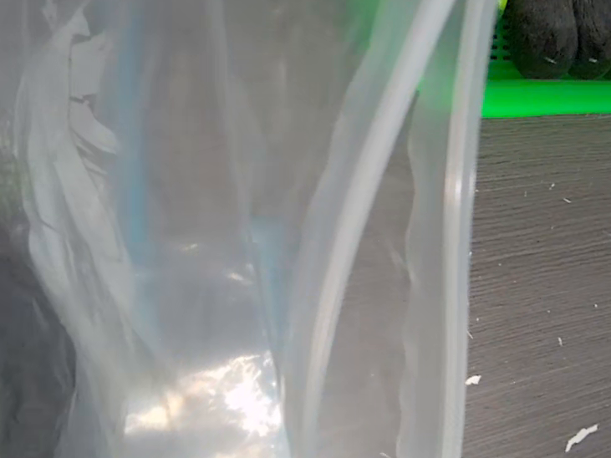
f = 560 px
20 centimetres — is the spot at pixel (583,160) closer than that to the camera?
no

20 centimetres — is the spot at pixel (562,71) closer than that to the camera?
no

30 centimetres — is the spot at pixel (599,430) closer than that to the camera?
no

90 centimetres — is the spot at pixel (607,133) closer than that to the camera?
yes

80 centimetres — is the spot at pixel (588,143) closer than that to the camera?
yes

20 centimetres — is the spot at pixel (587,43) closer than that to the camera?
no

